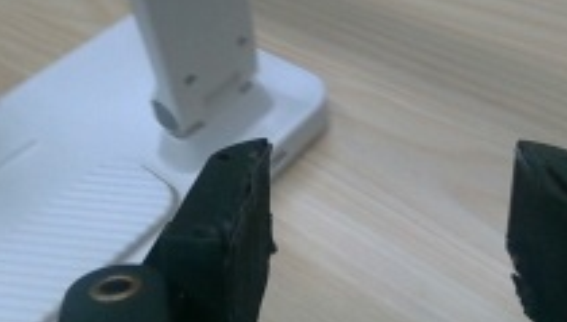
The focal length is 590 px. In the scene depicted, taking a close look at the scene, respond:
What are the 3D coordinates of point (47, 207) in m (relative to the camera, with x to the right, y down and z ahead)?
(-0.082, 0.016, 0.213)

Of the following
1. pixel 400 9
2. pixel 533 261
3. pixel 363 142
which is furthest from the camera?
pixel 400 9

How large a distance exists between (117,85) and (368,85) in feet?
0.36

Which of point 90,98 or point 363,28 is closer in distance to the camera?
point 90,98

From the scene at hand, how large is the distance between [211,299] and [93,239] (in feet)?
0.46

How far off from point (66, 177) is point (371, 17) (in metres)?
0.16

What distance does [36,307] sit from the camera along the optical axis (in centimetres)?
18.6

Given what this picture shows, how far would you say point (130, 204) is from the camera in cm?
20.8

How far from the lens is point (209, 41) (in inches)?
7.37

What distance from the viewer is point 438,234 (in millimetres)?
204

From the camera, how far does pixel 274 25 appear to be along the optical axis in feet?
0.97

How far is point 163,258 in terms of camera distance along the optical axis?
7.3 cm

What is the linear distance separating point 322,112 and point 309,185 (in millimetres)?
30

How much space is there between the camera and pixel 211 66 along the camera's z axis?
0.20 meters

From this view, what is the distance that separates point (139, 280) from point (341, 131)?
7.06 inches

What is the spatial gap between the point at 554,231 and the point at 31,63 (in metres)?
0.28

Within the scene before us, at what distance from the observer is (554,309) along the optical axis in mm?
77

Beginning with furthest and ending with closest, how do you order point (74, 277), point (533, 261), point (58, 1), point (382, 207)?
point (58, 1)
point (382, 207)
point (74, 277)
point (533, 261)

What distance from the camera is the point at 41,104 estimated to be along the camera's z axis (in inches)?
10.11

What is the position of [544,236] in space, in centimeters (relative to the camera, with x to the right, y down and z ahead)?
(3.7, 1.1, 8.0)

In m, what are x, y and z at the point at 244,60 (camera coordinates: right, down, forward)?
(-0.013, -0.035, 0.207)

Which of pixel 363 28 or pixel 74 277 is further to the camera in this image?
pixel 363 28
